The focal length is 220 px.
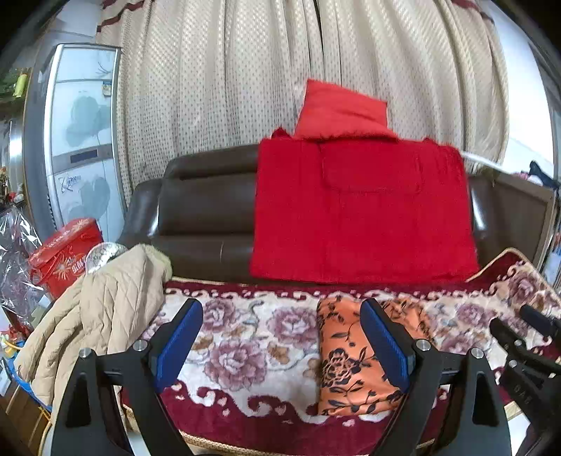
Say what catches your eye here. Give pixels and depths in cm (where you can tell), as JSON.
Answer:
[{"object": "beige quilted jacket", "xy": [98, 316]}, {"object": "dark leather backrest", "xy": [203, 206], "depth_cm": 70.6}, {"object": "red box", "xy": [63, 256]}, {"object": "red cushion", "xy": [339, 112], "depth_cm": 67.3}, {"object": "flowered seat cover", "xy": [252, 350], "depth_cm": 37.0}, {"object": "red towel", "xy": [357, 210], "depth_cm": 61.5}]

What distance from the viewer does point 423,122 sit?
69.3cm

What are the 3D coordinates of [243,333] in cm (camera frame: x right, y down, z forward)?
(-7.4, 19.1, 41.4)

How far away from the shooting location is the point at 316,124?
66.9cm

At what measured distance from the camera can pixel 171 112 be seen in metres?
0.771

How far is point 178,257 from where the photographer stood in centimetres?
65.4

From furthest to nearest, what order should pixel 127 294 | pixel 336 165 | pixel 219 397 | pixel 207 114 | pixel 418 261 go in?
pixel 207 114 > pixel 336 165 > pixel 418 261 > pixel 127 294 > pixel 219 397

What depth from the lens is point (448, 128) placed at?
64.9 centimetres

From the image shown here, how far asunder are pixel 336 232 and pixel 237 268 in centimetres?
31.1

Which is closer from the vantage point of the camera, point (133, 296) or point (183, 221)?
point (133, 296)

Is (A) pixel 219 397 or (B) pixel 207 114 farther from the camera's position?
(B) pixel 207 114

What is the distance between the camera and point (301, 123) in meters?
0.692

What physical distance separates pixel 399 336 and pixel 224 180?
2.360ft

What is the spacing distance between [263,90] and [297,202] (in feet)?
1.750

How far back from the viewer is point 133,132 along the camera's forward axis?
79.9 centimetres

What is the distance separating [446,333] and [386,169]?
1.671ft

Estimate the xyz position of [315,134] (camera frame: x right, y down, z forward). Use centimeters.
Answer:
(12.1, -36.8, 66.7)

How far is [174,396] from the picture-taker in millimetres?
266
